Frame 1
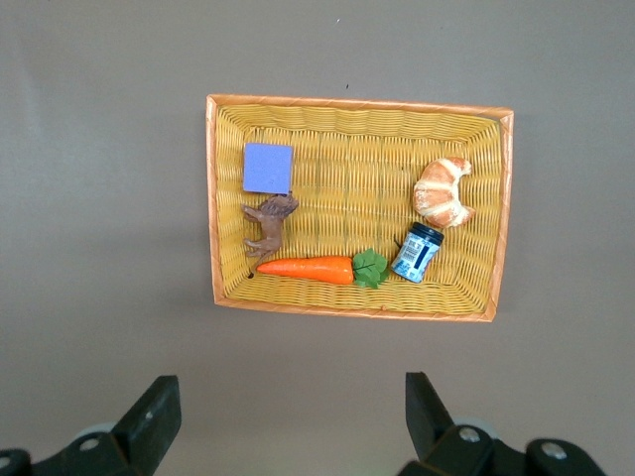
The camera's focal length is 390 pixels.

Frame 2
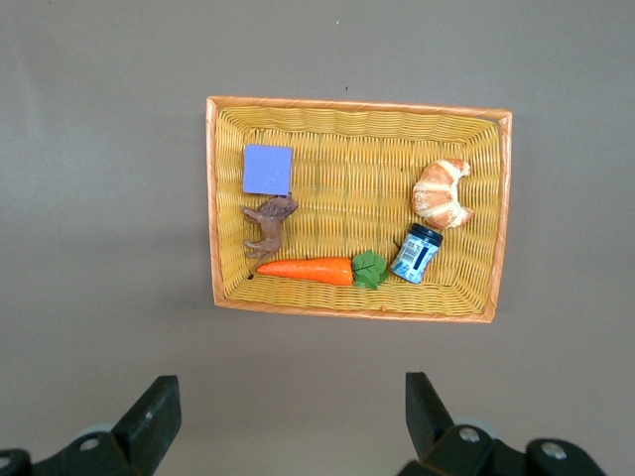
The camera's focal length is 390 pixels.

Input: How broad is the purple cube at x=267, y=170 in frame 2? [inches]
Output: 2.4 inches
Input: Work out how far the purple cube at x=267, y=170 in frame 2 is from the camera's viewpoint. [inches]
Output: 19.5 inches
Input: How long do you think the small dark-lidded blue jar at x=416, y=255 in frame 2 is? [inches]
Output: 3.0 inches
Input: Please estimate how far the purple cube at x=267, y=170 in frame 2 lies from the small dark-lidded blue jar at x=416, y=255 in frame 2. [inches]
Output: 9.1 inches
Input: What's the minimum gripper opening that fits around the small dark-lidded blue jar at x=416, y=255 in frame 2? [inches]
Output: 1.7 inches
